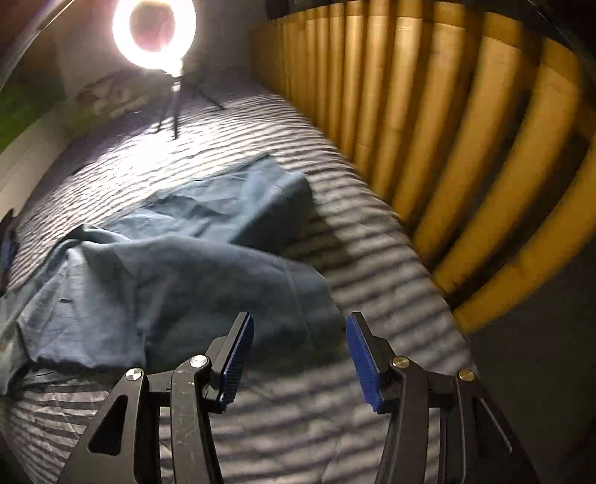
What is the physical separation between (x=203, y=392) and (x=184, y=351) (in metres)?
0.124

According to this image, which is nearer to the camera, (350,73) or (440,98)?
(440,98)

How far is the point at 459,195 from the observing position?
0.171m

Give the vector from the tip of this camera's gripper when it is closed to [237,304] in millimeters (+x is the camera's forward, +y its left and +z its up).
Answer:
(49, 50, 0)

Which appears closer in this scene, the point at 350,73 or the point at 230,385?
the point at 230,385

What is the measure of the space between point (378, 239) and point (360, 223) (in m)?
0.030

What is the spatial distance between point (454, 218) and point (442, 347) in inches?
4.92

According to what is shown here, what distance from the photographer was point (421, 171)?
0.211 meters

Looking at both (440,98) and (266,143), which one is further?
(266,143)

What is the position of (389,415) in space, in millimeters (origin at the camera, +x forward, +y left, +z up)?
(147, -75, -130)

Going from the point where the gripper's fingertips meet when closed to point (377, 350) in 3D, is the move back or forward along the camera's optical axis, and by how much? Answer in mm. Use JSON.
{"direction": "back", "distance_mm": 49}

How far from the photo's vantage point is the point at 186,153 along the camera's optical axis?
37.8 centimetres

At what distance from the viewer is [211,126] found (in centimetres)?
44.5

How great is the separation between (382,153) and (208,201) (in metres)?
0.239

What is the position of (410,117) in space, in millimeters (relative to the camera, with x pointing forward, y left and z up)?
(195, -123, 154)

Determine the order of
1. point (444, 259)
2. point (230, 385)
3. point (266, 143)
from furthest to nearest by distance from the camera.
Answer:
point (266, 143) > point (444, 259) > point (230, 385)

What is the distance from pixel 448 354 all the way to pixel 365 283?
0.112m

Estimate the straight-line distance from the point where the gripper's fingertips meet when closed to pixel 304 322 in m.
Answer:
0.058

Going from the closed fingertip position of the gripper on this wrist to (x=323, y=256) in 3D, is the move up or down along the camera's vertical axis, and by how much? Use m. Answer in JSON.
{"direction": "up", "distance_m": 0.038}

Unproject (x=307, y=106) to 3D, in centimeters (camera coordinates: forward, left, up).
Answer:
(42.5, -1.9, 33.3)

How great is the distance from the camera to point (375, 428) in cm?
14.2

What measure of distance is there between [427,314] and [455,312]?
1.80 inches

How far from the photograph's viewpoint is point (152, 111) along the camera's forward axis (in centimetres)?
65.1

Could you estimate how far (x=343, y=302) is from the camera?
8.21 inches

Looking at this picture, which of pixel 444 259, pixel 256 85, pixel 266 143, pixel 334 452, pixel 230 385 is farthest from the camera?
pixel 256 85

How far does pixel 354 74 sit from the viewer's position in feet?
0.781

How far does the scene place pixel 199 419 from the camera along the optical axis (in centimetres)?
4.7
